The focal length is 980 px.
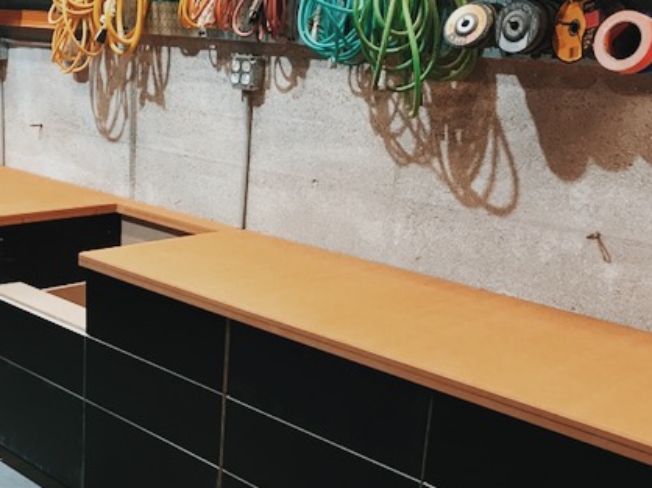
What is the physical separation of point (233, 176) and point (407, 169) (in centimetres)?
66

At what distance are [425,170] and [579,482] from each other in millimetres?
1095

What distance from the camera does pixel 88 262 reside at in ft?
7.94

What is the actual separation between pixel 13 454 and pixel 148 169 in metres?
1.04

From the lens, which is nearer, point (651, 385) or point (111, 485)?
point (651, 385)

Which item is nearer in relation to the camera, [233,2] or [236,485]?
[236,485]

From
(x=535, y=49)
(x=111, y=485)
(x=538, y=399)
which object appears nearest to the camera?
(x=538, y=399)

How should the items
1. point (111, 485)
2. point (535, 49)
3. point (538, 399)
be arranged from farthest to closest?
point (111, 485) → point (535, 49) → point (538, 399)

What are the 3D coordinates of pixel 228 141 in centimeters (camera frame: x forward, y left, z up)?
(303, 30, 32)

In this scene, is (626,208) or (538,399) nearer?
(538,399)

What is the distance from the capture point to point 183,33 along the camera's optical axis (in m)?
3.08

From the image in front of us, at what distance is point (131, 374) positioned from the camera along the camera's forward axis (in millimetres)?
2412

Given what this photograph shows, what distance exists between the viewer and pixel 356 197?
8.87 ft

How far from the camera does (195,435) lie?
7.44 ft

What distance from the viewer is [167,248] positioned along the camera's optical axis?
2.62 meters

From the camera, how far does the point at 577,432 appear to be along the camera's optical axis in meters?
1.62

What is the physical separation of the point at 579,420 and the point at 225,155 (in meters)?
1.69

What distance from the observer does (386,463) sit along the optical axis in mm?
1895

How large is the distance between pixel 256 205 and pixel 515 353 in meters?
1.21

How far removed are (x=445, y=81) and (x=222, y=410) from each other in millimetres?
967

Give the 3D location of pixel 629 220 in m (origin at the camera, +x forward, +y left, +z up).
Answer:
(2.21, -0.65, 0.05)

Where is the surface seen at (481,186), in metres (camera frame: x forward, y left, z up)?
(2.44, -0.37, 0.14)

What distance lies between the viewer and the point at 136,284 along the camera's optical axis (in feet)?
7.62
